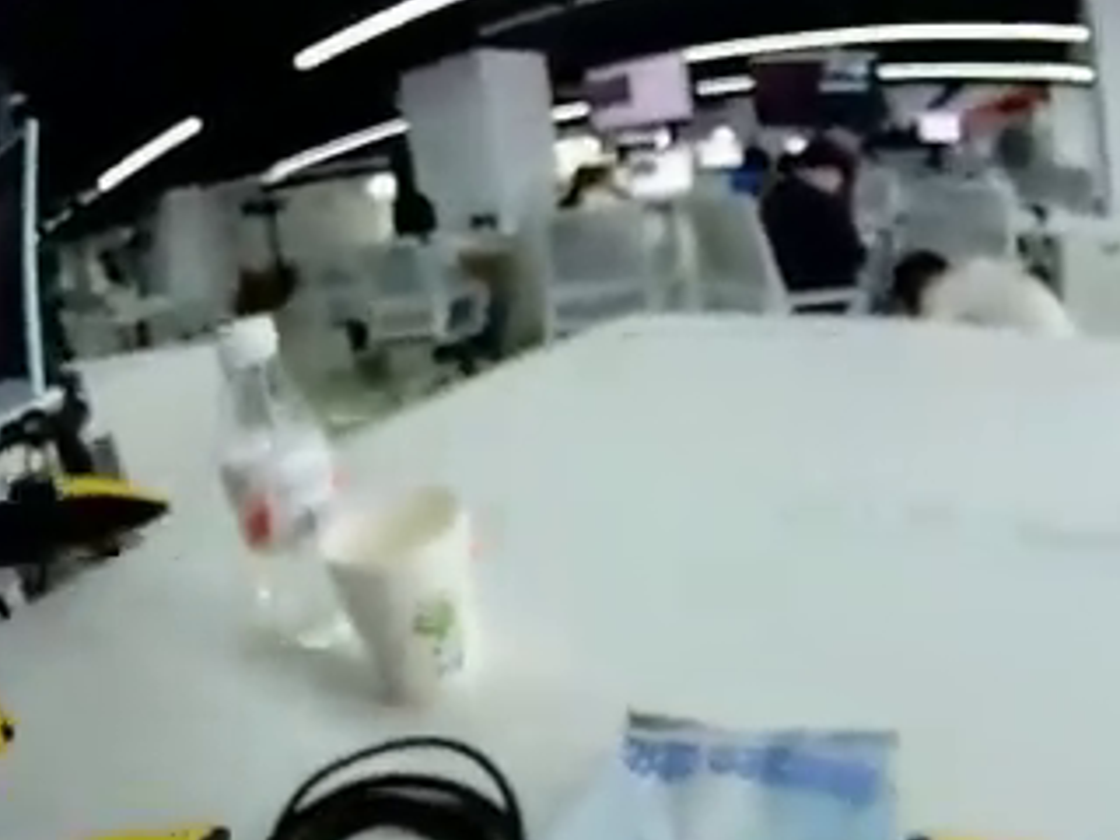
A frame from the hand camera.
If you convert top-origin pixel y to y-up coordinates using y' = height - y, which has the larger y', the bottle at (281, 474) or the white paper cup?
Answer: The bottle
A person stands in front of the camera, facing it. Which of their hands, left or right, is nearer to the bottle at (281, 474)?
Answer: Right
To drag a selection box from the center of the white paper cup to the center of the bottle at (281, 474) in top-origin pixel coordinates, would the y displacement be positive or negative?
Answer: Negative
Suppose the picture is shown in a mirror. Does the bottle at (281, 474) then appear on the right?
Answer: Yes
